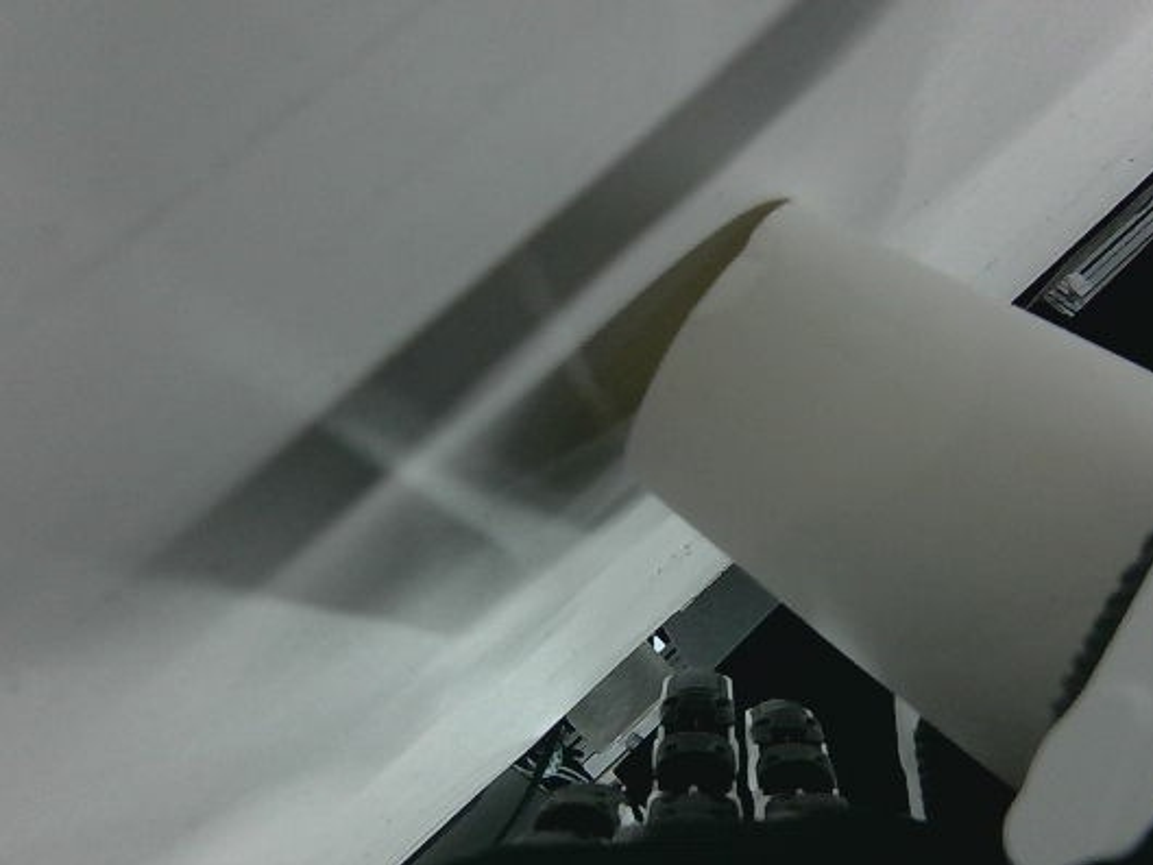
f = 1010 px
Hey, how wide's the cream cup in centimeters? Roughly is fine. Answer in a sentence. The cream cup has a width of 7 centimeters.
Distance of the cream cup from the lens in centimeters? Roughly is fine. Answer in a sentence. The cream cup sits 12 centimeters from the camera.
